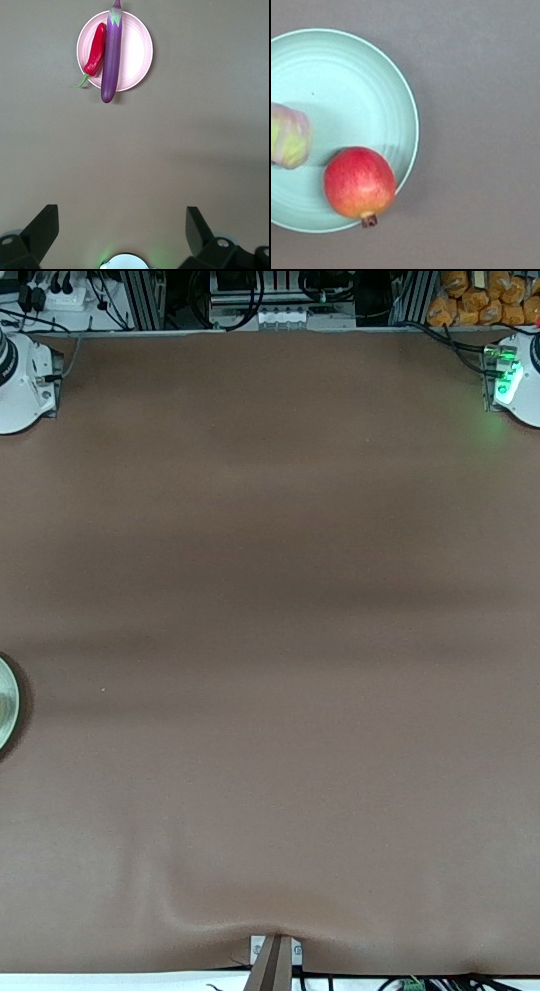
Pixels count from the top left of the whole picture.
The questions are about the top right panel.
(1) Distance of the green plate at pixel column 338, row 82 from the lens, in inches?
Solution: 24.1
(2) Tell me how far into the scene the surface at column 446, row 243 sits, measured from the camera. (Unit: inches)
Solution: 25.5
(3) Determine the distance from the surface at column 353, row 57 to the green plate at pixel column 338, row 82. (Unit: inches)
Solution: 1.2
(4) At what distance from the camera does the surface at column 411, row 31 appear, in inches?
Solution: 24.3
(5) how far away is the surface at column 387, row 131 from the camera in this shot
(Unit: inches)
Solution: 24.5
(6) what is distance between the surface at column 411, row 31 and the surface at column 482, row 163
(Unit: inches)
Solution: 6.7
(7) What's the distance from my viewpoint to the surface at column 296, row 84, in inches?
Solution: 23.9
